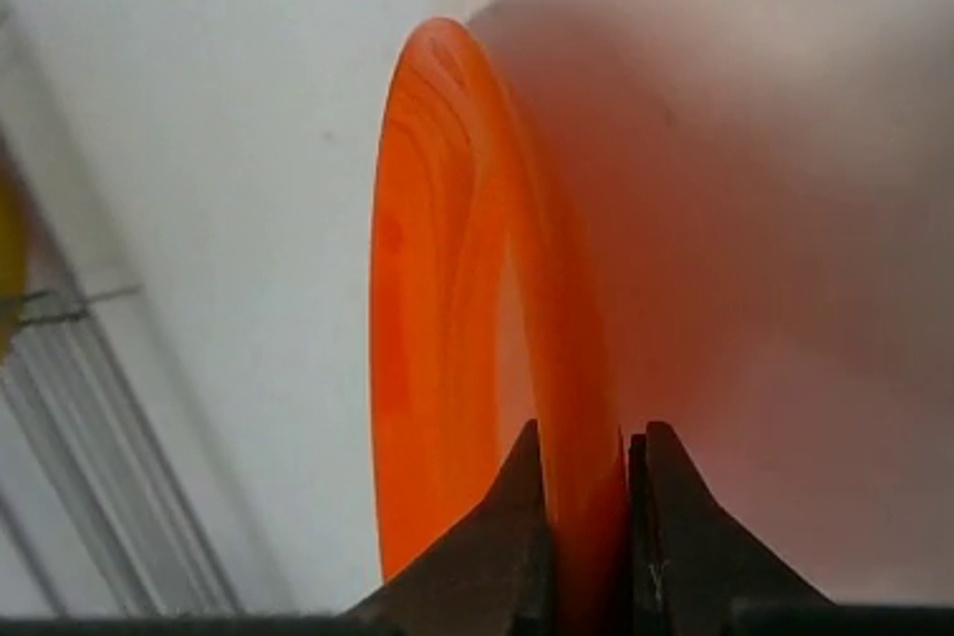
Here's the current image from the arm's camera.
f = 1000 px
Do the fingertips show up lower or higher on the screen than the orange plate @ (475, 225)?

Lower.

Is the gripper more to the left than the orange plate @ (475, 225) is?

No.

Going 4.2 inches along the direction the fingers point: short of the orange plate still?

No.

